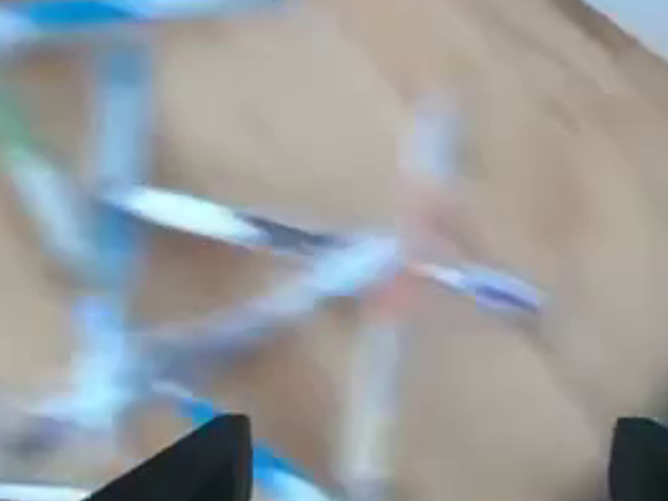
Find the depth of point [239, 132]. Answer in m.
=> 0.365 meters
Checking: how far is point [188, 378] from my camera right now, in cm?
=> 33.4 centimeters
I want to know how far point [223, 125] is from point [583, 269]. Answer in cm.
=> 16.6 centimeters
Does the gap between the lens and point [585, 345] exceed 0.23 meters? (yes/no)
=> yes
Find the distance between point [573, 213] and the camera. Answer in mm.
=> 323 millimeters
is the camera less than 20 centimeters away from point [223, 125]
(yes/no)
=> no
